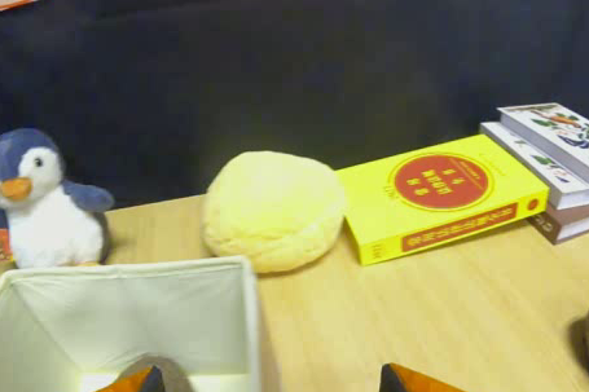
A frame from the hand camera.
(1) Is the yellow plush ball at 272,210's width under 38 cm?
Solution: Yes
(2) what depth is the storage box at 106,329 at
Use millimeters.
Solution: 309 mm
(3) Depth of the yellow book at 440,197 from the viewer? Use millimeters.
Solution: 496 mm
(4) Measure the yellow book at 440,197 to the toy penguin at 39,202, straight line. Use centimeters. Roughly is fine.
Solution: 47 cm
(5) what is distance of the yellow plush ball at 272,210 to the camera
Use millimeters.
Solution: 423 mm
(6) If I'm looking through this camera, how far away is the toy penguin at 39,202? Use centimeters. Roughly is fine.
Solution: 42 cm
